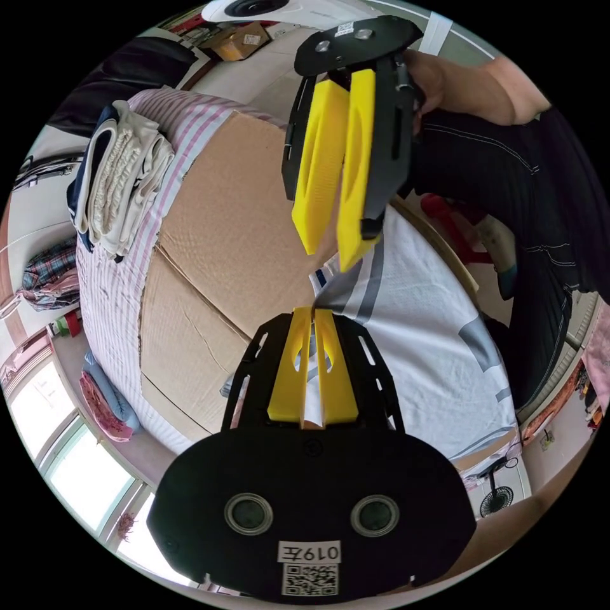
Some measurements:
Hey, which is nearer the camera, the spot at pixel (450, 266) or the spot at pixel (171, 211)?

The spot at pixel (450, 266)

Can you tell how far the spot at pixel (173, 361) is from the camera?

40.0 centimetres

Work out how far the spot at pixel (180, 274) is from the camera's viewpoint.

28.5 centimetres

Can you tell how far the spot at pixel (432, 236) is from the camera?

18.8 centimetres

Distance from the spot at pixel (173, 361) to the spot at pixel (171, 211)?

37.9 centimetres

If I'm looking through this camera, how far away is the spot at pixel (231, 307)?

28.9 centimetres

